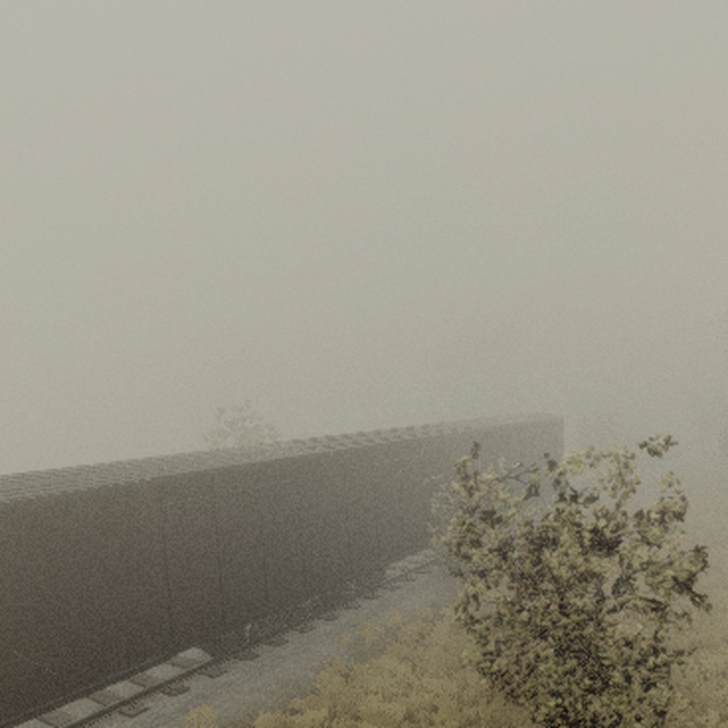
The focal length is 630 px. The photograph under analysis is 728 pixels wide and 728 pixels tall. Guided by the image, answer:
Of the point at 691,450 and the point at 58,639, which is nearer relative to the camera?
the point at 58,639

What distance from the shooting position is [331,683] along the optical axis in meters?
13.1

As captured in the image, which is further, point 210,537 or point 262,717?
point 210,537

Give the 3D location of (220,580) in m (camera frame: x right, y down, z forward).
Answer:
(-3.12, 4.80, 13.31)

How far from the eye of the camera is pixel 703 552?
8889 millimetres

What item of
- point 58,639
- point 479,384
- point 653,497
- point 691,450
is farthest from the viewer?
point 479,384

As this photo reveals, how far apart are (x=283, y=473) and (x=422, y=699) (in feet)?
19.8

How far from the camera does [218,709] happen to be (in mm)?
12372

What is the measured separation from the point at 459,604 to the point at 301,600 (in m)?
5.96

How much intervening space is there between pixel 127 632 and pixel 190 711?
193cm

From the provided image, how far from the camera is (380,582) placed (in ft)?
64.2

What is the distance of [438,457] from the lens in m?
21.1

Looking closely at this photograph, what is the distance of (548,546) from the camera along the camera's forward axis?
9.73m

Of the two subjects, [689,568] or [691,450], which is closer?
[689,568]

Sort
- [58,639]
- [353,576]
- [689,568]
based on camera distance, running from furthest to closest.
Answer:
[353,576] → [58,639] → [689,568]

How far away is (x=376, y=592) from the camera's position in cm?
1928

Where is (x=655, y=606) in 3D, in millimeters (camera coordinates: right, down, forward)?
(4103, 3443, 8488)

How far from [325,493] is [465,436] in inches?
314

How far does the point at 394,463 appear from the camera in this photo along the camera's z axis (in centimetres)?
1907

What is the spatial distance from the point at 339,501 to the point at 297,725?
6020 mm
